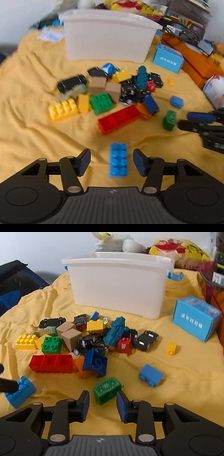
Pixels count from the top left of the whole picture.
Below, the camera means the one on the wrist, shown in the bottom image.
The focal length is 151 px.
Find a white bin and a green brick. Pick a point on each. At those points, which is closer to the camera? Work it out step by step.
White bin: at (119, 283), depth ~ 30.3 cm
Green brick: at (107, 390), depth ~ 18.7 cm
Comparison: 18.7 < 30.3
Answer: green brick
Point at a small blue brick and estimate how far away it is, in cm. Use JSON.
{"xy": [150, 374], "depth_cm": 20.6}
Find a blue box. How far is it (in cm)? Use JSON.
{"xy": [197, 318], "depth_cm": 26.6}
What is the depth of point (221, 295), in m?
0.291
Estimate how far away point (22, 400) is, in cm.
19.4
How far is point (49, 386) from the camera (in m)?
0.217
